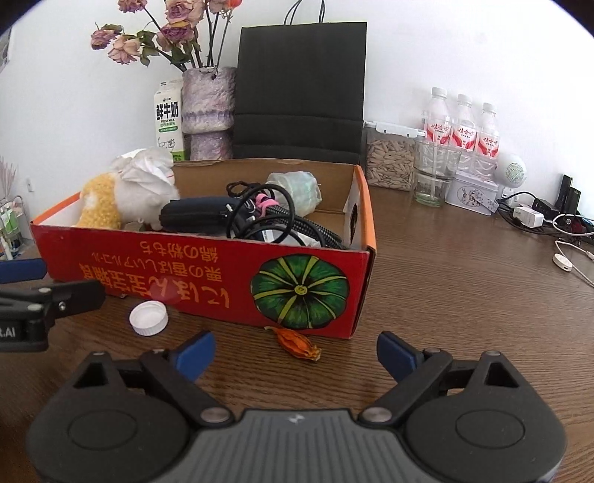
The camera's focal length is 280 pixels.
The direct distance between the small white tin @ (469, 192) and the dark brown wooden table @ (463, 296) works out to 31 centimeters.
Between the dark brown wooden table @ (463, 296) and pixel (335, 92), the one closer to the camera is the dark brown wooden table @ (463, 296).
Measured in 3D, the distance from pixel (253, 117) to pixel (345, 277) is 46 centimeters.
